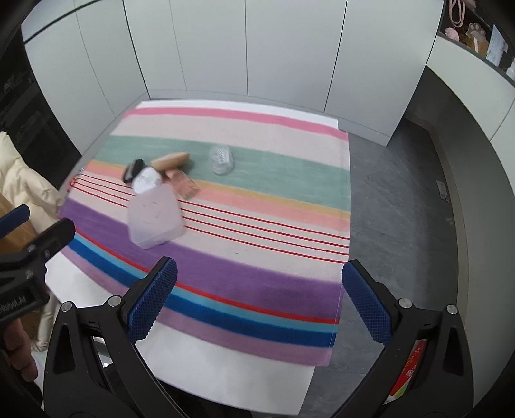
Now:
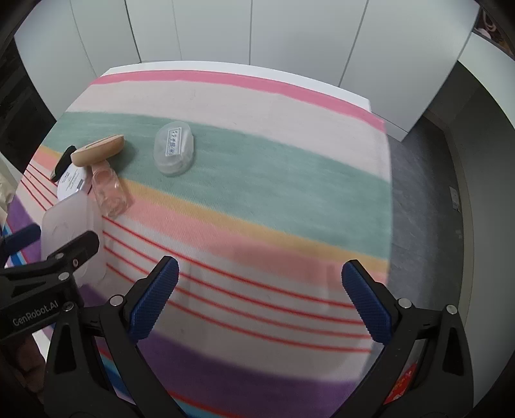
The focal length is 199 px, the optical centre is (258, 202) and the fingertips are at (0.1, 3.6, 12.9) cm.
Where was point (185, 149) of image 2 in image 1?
[229, 160]
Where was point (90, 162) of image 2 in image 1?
[167, 168]
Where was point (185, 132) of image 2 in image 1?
[227, 151]
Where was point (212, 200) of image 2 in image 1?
[247, 185]
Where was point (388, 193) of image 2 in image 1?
[348, 176]
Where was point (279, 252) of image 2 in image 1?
[286, 208]
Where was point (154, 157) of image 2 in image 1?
[211, 165]
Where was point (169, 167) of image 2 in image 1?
[221, 170]
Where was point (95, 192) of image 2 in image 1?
[174, 185]
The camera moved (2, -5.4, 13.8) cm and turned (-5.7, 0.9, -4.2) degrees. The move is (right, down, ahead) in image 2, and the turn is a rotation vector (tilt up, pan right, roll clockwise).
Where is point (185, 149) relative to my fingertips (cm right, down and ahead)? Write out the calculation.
Same point in image 1: (229, 160)
Lens distortion: too large to triangulate
Estimated depth ~ 16.2 cm
Right of the camera ~ -6.4 cm
Down from the camera ~ -4.7 cm
Offset = (right, down, depth) - fingertips = (-6.4, -4.7, 16.2) - (0.1, 3.6, 12.9) = (-6.5, -8.3, 3.3) cm
Is that point where the fingertips would close? no
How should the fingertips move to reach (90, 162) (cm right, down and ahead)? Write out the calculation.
Same point in image 1: (167, 168)
Lens distortion: too large to triangulate
Estimated depth ~ 13.4 cm
Right of the camera ~ -15.8 cm
Down from the camera ~ -3.8 cm
Offset = (right, down, depth) - fingertips = (-15.8, -3.8, 13.4) - (0.1, 3.6, 12.9) = (-15.9, -7.4, 0.5) cm
Is that point where the fingertips would close? no
